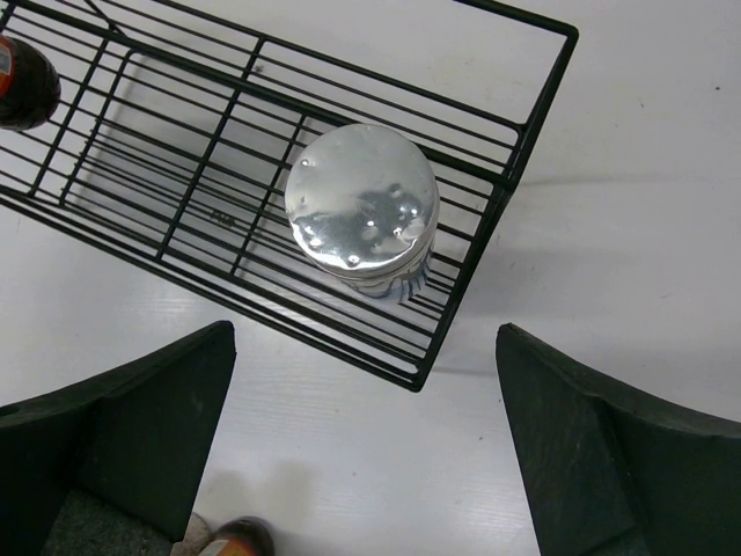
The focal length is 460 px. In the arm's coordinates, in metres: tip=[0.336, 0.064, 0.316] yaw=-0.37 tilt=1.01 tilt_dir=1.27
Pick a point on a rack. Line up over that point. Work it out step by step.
Rack: at (170, 144)
Where the gripper would land: (412, 337)
Gap right in the image ≈ -0.261 m
Gap up in the image ≈ 0.206 m
Image right, in the arm's axes = (cos(yaw), sin(yaw)) = (cos(-0.37), sin(-0.37)) = (0.932, -0.362)
Image up, in the arm's axes = (-sin(yaw), cos(yaw)) = (0.362, 0.932)
Move = gap right * image right + gap up * image up = -0.261 * (0.932, -0.362) + 0.206 * (0.362, 0.932) = (-0.169, 0.286) m
Target = tip + move = (0.336, 0.064) + (-0.169, 0.286) = (0.167, 0.350) m
Distance to move = sqrt((-0.169)^2 + 0.286^2) = 0.332 m
Lined up before moving (within 0.02 m)? 0.332 >= 0.02, so no
